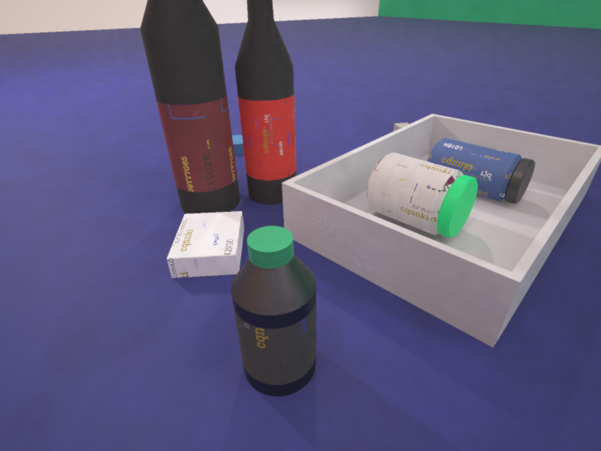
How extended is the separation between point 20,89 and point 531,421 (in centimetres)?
167.4

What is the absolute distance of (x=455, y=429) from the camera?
254mm

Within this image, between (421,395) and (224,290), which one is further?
(224,290)

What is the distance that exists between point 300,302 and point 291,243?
0.132 ft

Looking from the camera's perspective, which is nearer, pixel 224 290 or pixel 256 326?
pixel 256 326

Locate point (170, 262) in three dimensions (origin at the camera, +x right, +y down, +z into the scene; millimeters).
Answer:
(-140, 40, 385)

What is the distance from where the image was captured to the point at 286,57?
17.58 inches

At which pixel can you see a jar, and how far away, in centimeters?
[487,167], 49.4 centimeters

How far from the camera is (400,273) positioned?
35.1 cm

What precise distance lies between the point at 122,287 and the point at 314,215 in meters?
0.22

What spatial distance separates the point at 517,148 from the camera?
1.872 ft

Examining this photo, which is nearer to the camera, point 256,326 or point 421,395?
point 256,326

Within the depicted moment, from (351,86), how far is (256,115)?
0.85 meters

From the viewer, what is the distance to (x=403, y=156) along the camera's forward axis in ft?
1.50

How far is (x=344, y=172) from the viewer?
49.7 centimetres

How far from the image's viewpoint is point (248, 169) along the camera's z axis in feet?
1.71

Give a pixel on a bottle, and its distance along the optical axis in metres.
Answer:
[276, 314], 0.230 metres

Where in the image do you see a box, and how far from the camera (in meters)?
[207,245], 0.400 meters

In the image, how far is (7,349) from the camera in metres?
0.32

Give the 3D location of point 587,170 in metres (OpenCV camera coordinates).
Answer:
(0.350, -0.067, 0.437)
